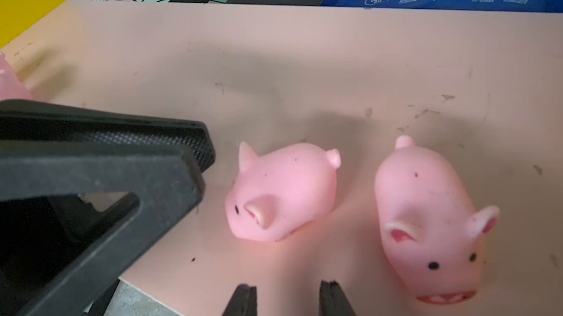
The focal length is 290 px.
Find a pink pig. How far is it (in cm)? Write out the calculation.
Location: (433, 226)
Endpoints: (391, 264), (463, 187)
Size in pixels = √((463 - 391)² + (264 - 187)²) = 105 px
Actual size ≈ 3.2 cm
Depth = focal length × actual size / size in pixels = 290 × 3.2 / 105 = 8.8 cm
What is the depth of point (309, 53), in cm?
18.3
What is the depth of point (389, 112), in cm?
14.3
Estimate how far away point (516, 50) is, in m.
0.150
